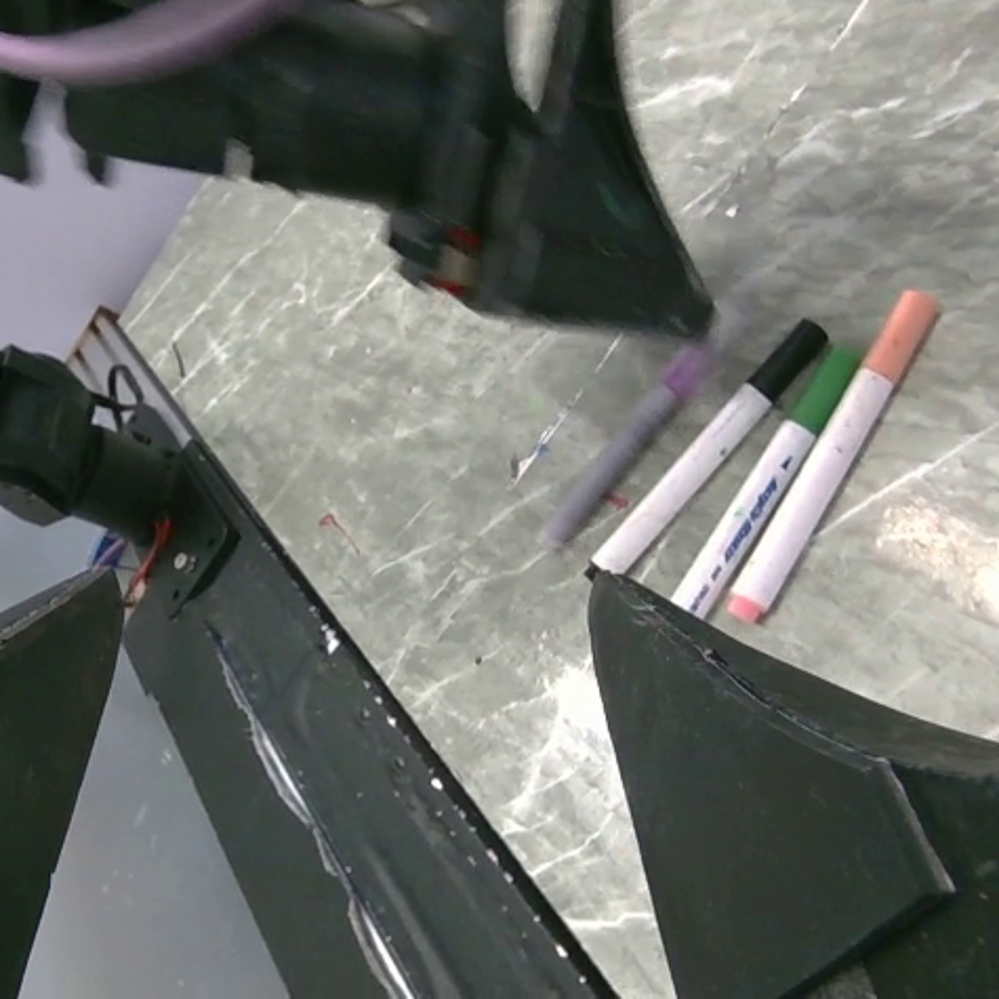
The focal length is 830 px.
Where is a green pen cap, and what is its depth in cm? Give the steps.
Location: (833, 377)
Endpoints: (803, 425), (849, 349)
Size in the image = √((849 − 803)² + (425 − 349)²) = 89 px
Real size ≈ 3.1 cm
Depth = focal length × real size / size in the image = 830 × 3.1 / 89 = 28.9 cm
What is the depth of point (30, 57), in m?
0.20
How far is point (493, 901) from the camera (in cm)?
30.6
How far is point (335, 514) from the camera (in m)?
0.45
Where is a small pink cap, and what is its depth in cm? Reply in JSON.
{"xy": [745, 608], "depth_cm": 27.4}
